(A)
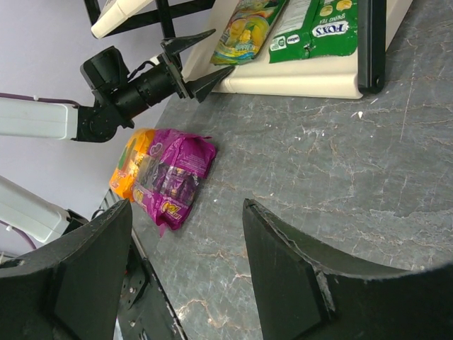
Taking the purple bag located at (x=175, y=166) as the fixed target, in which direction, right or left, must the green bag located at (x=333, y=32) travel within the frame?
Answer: left
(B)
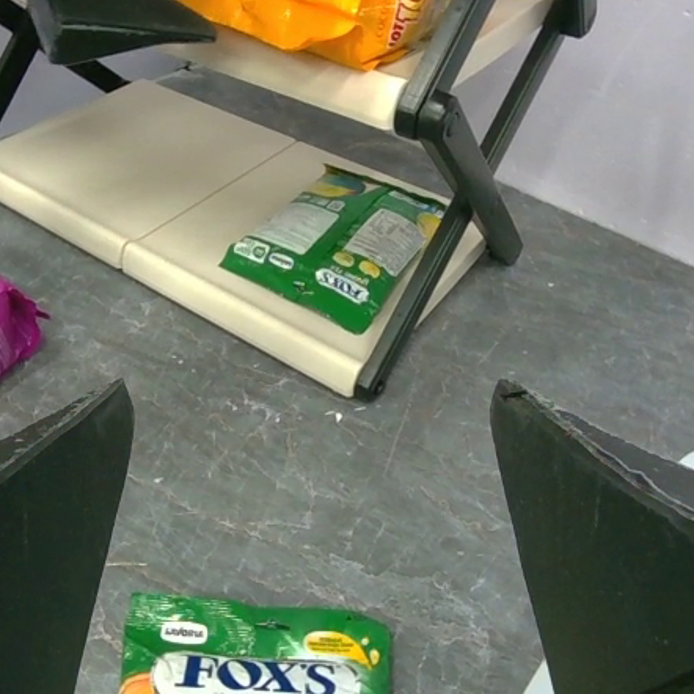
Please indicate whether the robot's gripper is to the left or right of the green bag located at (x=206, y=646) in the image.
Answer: right
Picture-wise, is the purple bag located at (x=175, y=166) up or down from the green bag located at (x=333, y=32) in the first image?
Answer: down
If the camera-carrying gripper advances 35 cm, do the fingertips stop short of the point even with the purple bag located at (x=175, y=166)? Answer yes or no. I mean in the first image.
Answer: no
